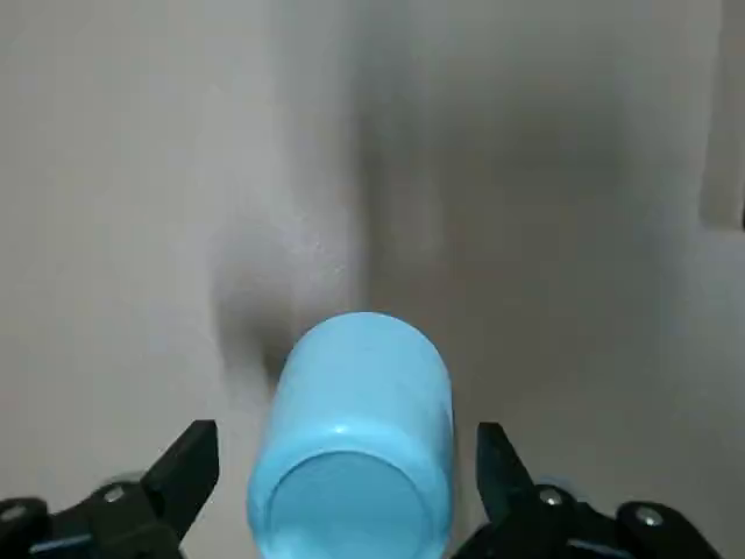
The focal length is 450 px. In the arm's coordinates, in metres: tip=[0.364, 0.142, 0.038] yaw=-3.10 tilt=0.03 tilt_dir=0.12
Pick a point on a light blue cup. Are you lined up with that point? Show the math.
Light blue cup: at (354, 402)
Going straight down, the gripper lands at: (350, 432)
Gap right in the image ~ 0.005 m
Gap up in the image ~ 0.023 m
Image right, in the arm's axes = (cos(yaw), sin(yaw)) = (cos(-3.10), sin(-3.10)) = (-0.999, -0.042)
Image up, in the arm's axes = (-sin(yaw), cos(yaw)) = (0.042, -0.999)
Move = gap right * image right + gap up * image up = 0.005 * (-0.999, -0.042) + 0.023 * (0.042, -0.999) = (-0.004, -0.023) m
Goal = tip + move = (0.364, 0.142) + (-0.004, -0.023) = (0.360, 0.119) m
Distance to move = sqrt((-0.004)**2 + (-0.023)**2) = 0.023 m
Lined up (within 0.02 m)? 0.023 >= 0.02, so no
